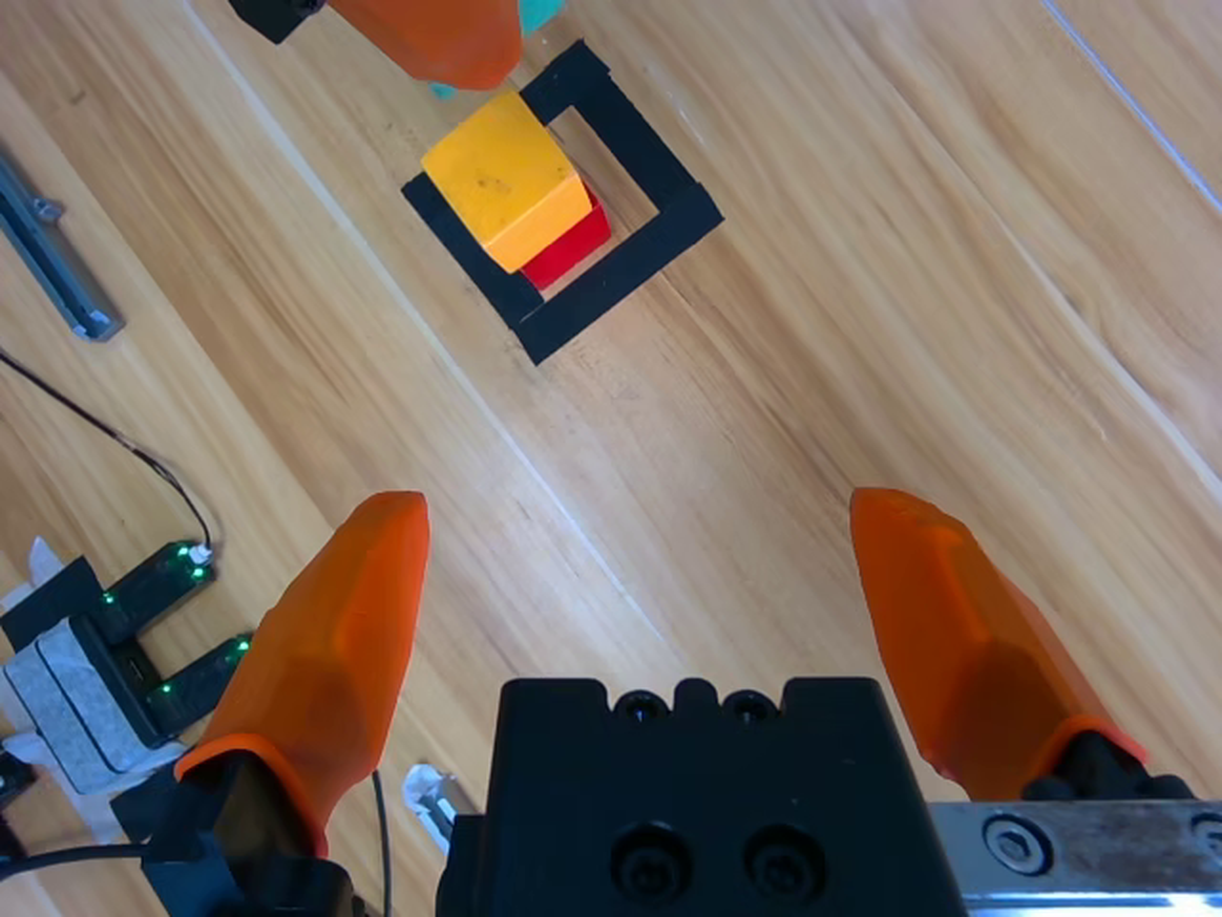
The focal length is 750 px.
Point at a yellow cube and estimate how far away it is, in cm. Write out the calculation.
Pixel: (499, 167)
Edge pixels: (464, 123), (554, 239)
Size in the image = √((554 − 464)² + (239 − 123)²) = 147 px
Real size ≈ 4.9 cm
Distance = focal length × real size / size in the image = 750 × 4.9 / 147 = 25.0 cm
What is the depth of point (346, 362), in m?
0.338
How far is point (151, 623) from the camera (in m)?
0.350
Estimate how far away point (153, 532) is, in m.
0.349
